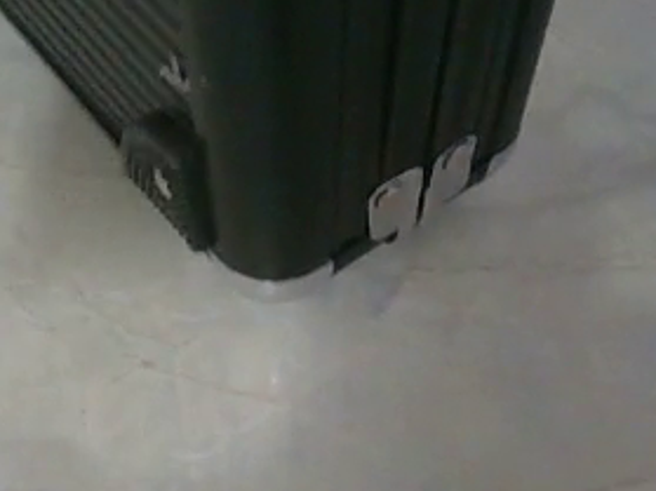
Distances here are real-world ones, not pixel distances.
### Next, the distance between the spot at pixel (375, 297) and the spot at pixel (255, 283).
1.3 inches

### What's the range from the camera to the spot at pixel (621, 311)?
7.0 inches

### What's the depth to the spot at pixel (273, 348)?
6.7 inches

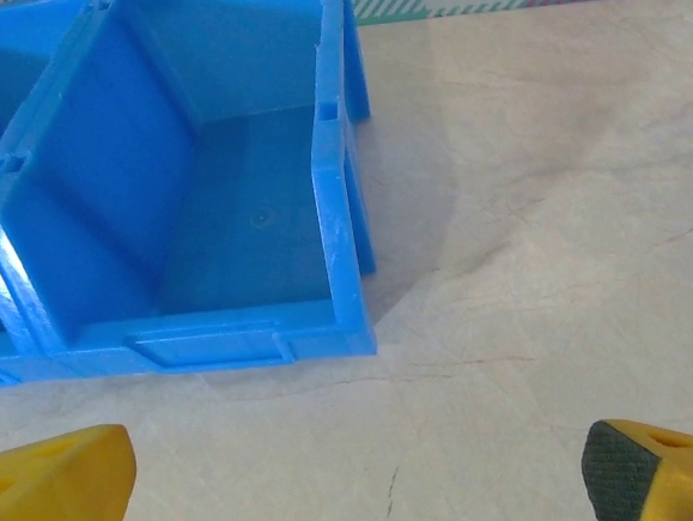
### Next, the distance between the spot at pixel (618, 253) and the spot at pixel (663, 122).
4.4 inches

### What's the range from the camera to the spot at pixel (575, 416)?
8.2 inches

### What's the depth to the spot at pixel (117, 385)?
10.4 inches

